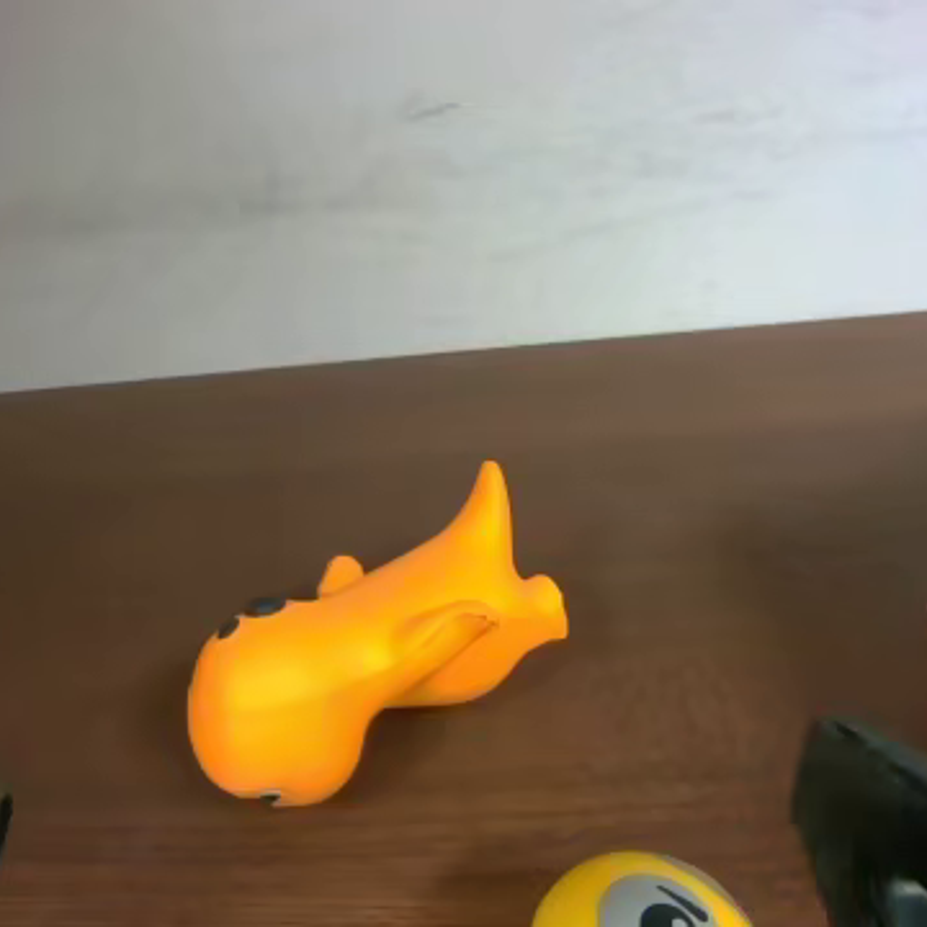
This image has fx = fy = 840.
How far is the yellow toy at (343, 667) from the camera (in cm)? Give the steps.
Physical size ≈ 12.8 cm
Edge pixels: (198, 756), (513, 565)
Size in the image = √((513 − 198)² + (756 − 565)²) = 368 px
Depth = focal length × physical size / size in the image = 840 × 12.8 / 368 = 29.2 cm
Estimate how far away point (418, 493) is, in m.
0.459
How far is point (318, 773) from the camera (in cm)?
27.5
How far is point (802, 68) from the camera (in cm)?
51.2
